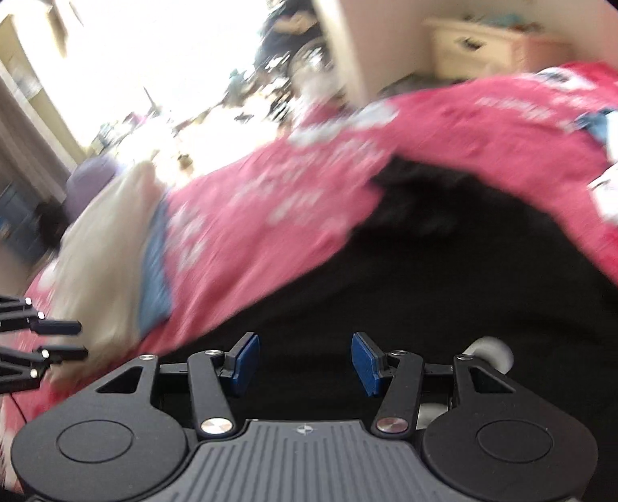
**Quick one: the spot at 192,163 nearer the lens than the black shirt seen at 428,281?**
no

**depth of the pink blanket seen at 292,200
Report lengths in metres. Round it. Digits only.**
0.36

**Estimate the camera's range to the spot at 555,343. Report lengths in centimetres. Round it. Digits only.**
16

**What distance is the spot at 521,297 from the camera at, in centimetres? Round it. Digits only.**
19

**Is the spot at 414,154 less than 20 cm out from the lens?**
no

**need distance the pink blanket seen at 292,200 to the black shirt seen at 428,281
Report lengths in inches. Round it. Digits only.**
8

